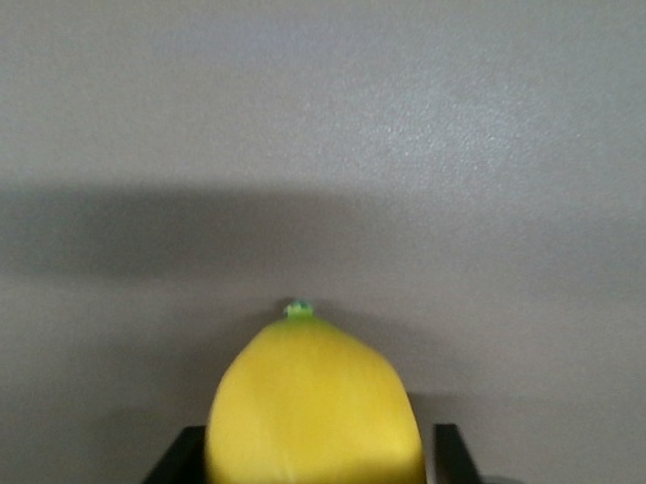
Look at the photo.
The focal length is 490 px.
> Work out how far point [81, 264] is from the camera's viewpoint. (in cm)
15.7 cm
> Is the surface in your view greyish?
Yes, the surface is a plain greyish colour.
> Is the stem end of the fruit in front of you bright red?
No, it's green.
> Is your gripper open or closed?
It is open, with its two dark fingers apart on either side of the fruit.
> Check whether the distance from the camera to the lemon @ [317, 438] is below 28 cm. (Y/N)
Y
